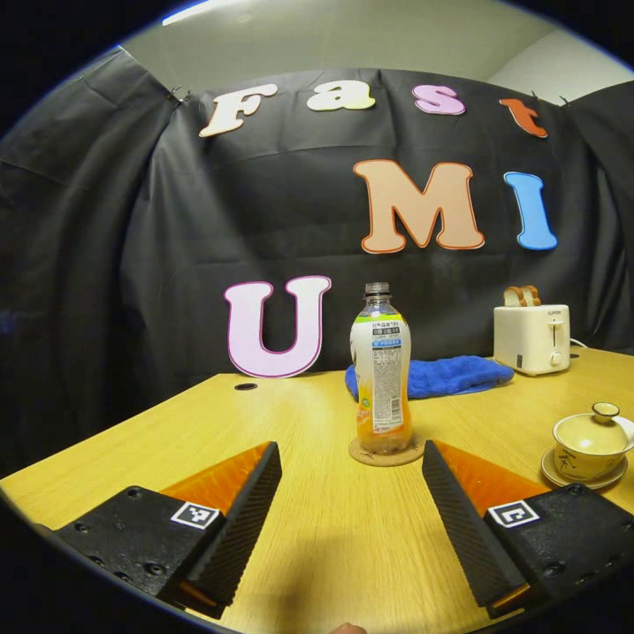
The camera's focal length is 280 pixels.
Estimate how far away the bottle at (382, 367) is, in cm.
27.5
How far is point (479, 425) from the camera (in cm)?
33.2
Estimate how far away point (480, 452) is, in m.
0.261
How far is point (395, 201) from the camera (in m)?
0.689
